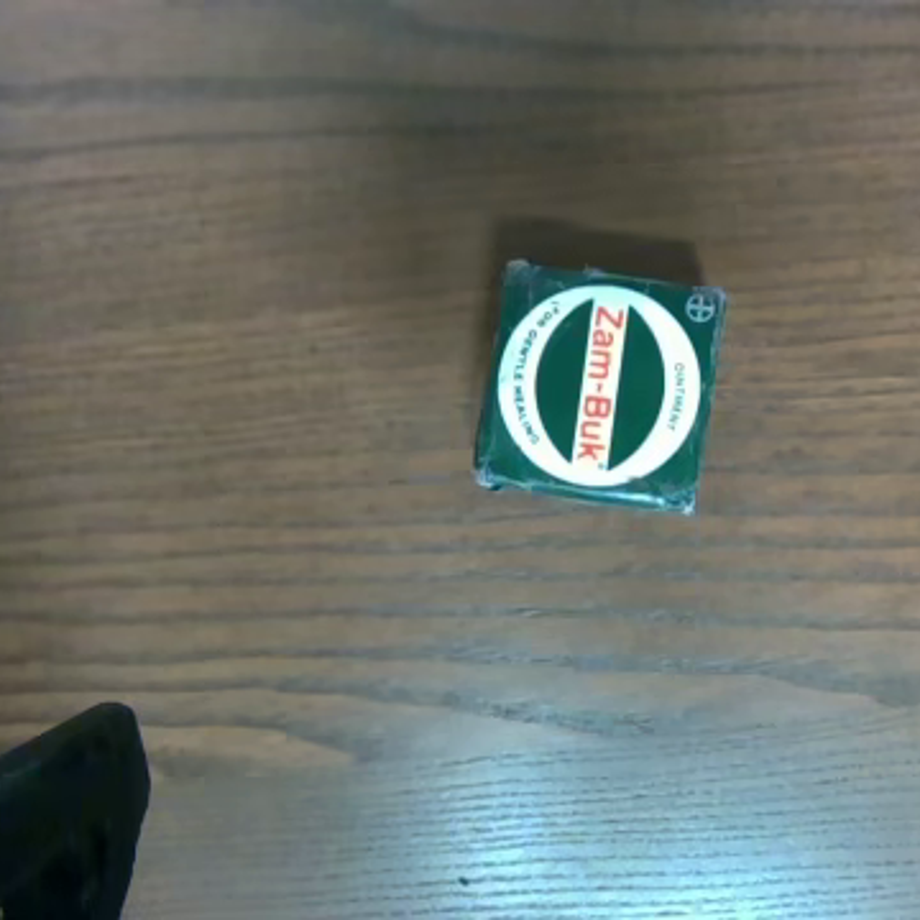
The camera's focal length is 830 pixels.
A grasp on the teal packet @ 596,410 requires a jaw opening of about 6.1 cm.
